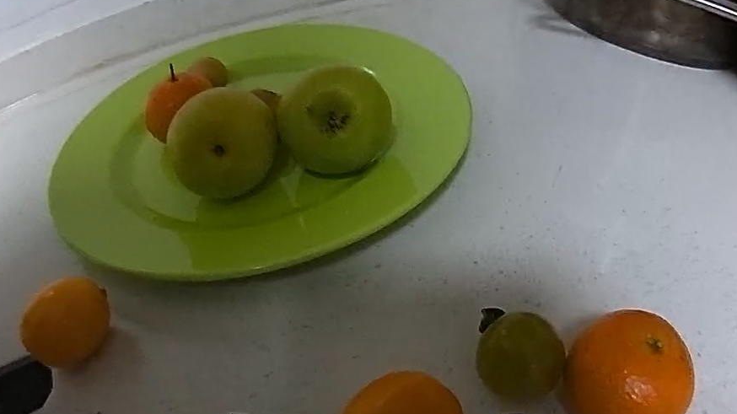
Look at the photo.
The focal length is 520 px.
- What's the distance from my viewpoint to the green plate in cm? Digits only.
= 22
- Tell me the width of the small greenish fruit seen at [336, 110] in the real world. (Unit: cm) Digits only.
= 5
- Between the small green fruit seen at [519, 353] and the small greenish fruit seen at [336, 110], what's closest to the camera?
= small green fruit
